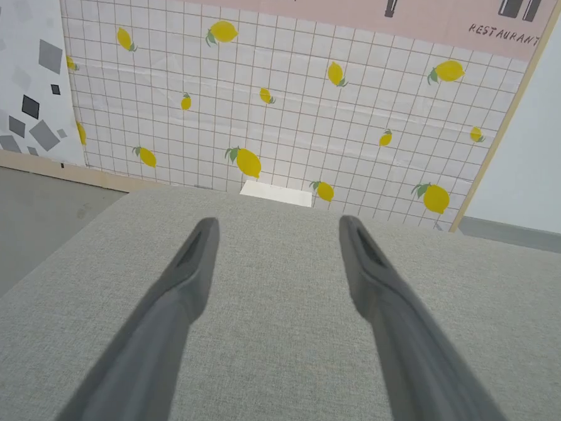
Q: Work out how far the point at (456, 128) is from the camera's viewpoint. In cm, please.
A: The estimated depth of the point at (456, 128) from the camera is 83.7 centimetres.
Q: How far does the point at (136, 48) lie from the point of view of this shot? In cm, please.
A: The point at (136, 48) lies at roughly 80.7 centimetres from the camera.
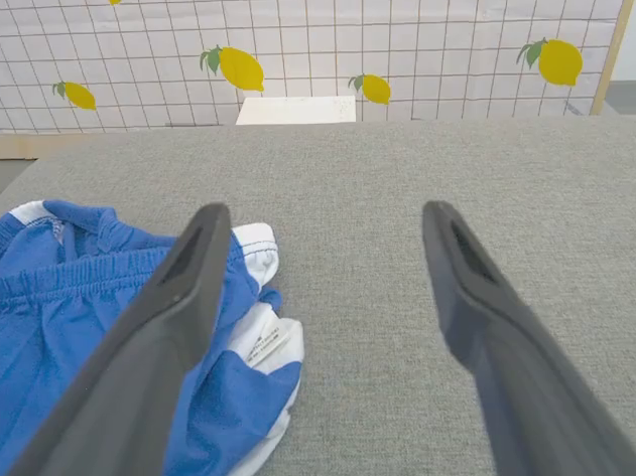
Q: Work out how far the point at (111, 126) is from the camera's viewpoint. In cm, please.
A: The estimated depth of the point at (111, 126) from the camera is 97.6 centimetres.
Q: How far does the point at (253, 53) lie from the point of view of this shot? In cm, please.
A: The point at (253, 53) lies at roughly 86.6 centimetres from the camera.
